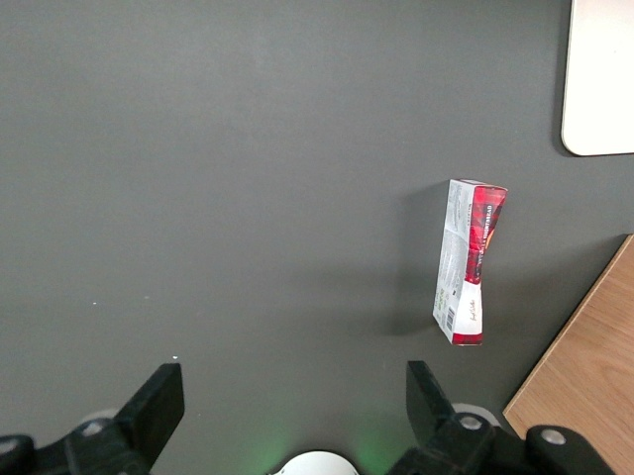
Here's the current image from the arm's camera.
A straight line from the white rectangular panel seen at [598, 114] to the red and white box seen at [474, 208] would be 0.257 m long.
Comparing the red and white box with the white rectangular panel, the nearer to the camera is the red and white box.
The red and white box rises 0.111 m from the work surface.
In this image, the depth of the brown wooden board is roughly 0.525 m.
